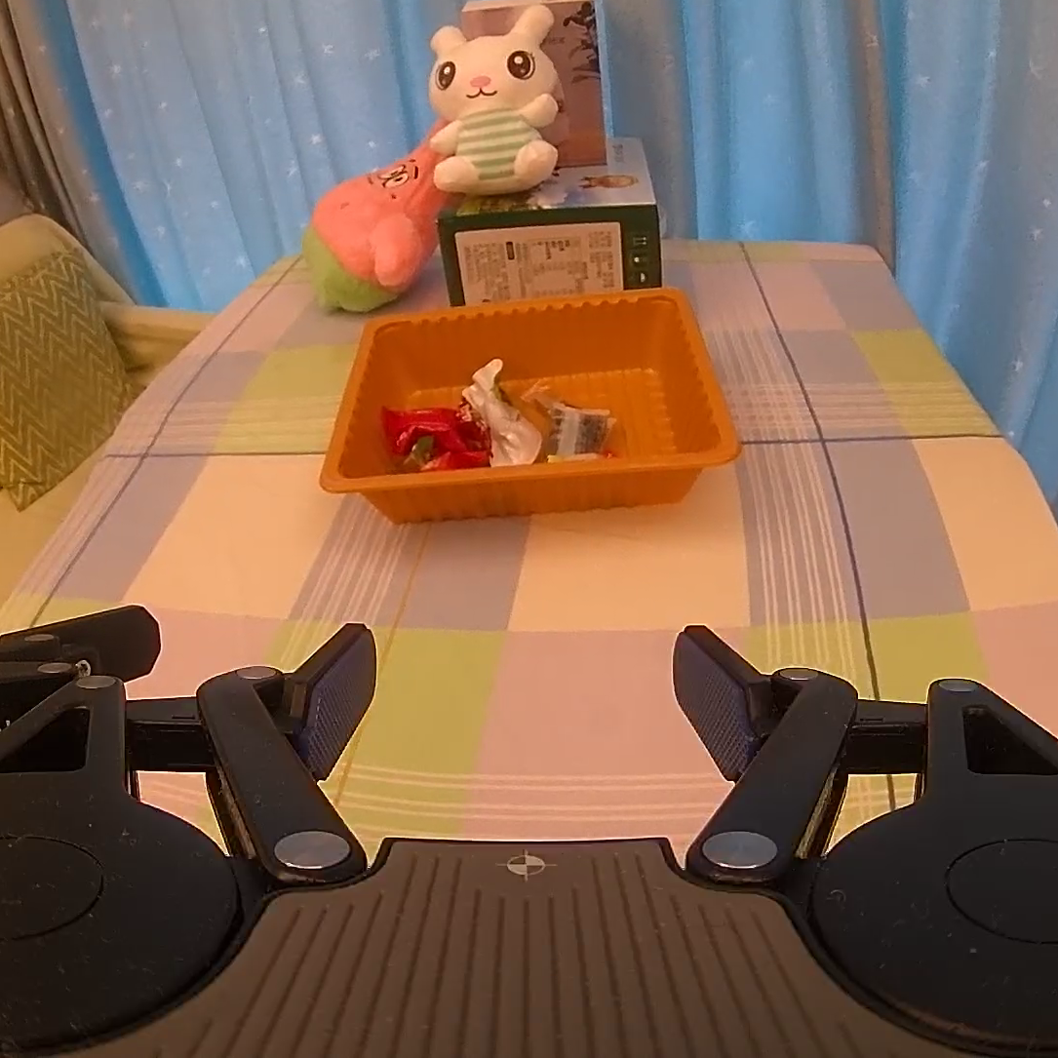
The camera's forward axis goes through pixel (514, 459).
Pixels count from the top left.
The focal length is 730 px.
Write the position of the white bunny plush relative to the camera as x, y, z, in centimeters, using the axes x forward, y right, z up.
(60.4, -3.1, 34.4)
